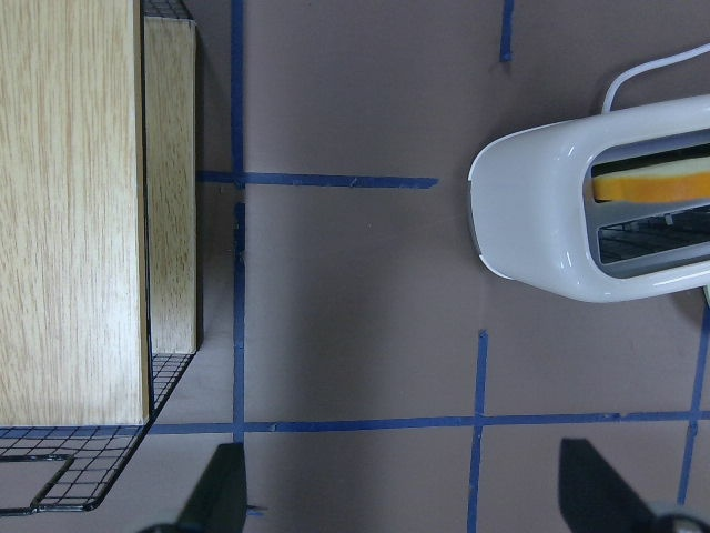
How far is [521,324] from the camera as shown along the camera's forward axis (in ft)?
1.70

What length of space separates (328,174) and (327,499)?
324 mm

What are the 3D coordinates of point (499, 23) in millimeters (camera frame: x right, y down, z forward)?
(129, -224, 474)

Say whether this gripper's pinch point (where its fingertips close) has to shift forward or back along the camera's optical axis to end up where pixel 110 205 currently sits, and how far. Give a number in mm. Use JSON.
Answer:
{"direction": "forward", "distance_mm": 126}

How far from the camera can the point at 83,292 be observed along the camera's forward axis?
11.48 inches

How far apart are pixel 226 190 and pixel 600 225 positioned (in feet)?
1.01

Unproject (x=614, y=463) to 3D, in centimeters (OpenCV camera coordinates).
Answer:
(27.6, 21.5, 55.6)

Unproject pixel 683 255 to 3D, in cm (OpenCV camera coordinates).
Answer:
(22.9, -0.7, 36.1)

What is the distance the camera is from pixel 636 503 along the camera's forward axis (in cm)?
11.2

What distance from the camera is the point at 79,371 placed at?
298mm

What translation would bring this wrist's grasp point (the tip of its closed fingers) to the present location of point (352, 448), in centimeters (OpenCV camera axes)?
(-2.0, 12.5, 35.6)

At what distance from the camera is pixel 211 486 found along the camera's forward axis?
0.12 meters

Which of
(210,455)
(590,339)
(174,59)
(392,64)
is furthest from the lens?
(590,339)

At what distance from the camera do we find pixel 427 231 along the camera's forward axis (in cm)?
49.4

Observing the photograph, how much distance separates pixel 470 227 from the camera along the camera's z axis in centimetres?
49.6

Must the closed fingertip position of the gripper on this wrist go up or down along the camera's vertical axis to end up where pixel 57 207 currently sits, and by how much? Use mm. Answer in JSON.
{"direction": "up", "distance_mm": 91}

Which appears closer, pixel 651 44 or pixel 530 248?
pixel 530 248

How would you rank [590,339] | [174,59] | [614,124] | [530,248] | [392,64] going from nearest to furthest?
[614,124], [530,248], [174,59], [392,64], [590,339]

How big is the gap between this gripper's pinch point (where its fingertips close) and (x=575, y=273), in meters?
0.23

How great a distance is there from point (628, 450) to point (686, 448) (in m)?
0.07

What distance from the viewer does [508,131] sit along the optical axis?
0.49m

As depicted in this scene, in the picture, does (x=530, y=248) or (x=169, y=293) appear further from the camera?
(x=169, y=293)

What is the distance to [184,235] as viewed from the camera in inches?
17.92

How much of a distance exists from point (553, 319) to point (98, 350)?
1.362ft

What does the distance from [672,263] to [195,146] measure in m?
0.39

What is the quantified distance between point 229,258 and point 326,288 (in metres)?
0.10

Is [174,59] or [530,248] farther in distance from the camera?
[174,59]
